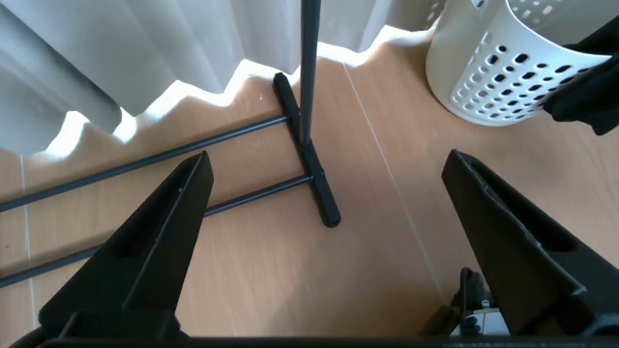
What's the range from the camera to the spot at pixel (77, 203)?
It's roughly 710 millimeters from the lens.
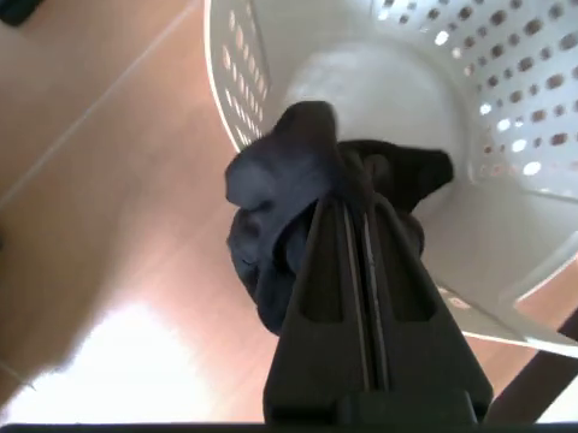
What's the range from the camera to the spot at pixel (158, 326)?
It's roughly 628 millimeters from the lens.
